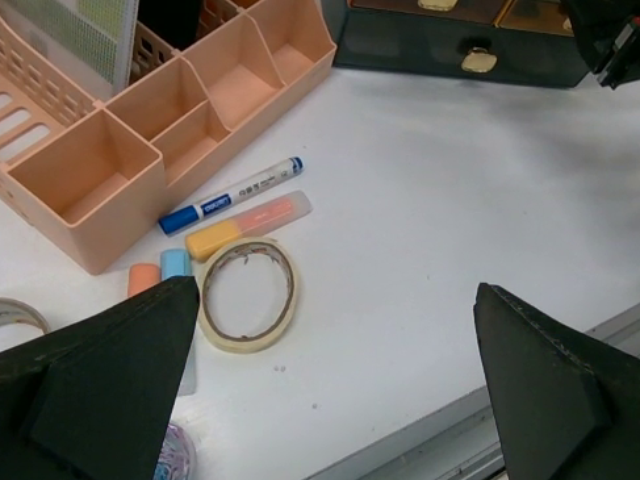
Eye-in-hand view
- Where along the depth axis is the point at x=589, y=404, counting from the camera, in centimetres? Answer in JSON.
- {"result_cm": 7.4}
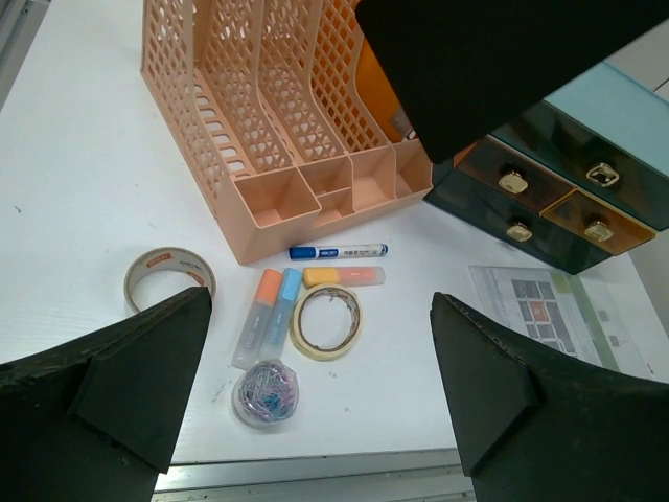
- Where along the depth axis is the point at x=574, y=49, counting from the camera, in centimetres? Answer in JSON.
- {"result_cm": 33.8}
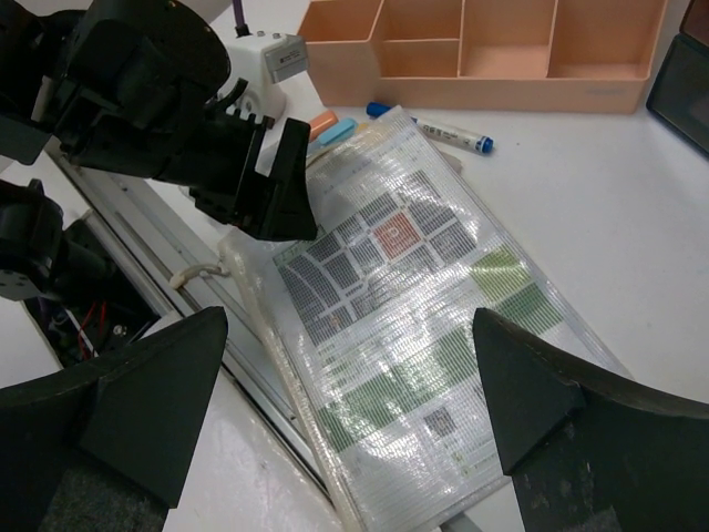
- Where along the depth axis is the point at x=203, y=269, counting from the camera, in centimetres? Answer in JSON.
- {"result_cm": 46.2}
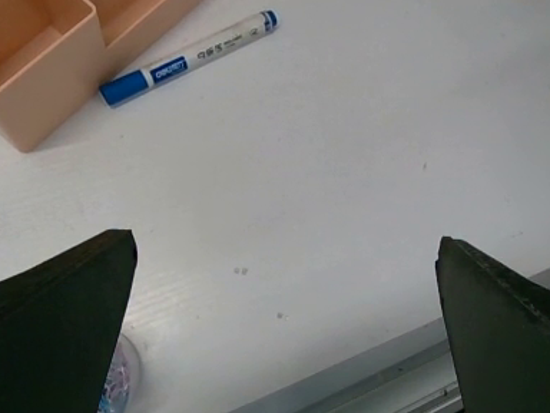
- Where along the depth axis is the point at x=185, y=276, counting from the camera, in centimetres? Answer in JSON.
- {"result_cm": 38.6}
